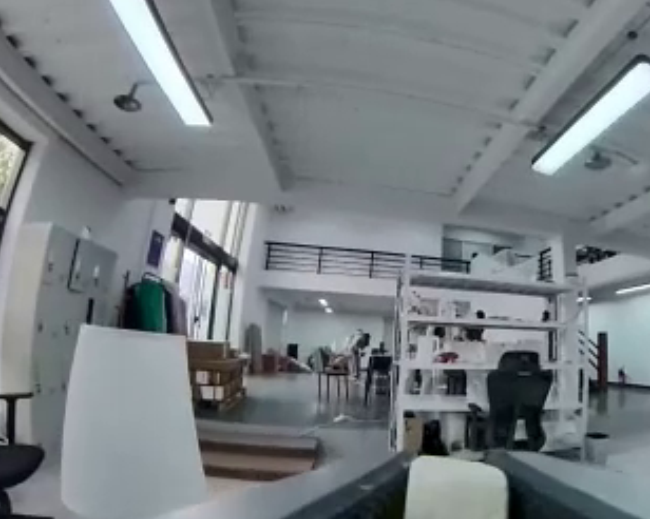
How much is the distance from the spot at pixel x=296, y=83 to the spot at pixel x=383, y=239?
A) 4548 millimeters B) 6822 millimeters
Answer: A
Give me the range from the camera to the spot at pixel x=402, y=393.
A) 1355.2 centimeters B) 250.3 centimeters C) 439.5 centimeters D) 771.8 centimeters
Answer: B
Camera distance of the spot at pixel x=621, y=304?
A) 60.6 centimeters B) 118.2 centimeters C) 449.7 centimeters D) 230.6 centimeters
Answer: C
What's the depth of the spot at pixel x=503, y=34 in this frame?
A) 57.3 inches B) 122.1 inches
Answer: A
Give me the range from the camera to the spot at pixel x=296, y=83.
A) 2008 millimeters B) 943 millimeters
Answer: A
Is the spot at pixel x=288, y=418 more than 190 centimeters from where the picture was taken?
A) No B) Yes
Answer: B
